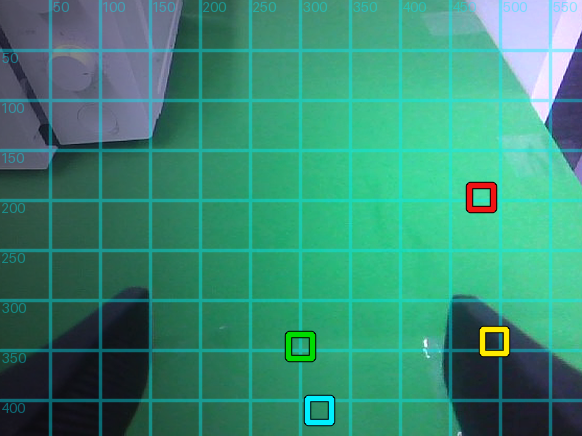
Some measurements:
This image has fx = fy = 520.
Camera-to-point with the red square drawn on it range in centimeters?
approx. 46.4 centimetres

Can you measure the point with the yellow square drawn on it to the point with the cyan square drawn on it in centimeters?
approx. 27.7 centimetres

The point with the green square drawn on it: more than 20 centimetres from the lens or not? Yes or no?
yes

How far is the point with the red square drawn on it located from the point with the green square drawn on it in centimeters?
approx. 21.3 centimetres

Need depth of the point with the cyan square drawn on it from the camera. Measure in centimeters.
approx. 35.4 centimetres

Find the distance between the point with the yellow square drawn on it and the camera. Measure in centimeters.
approx. 9.8 centimetres

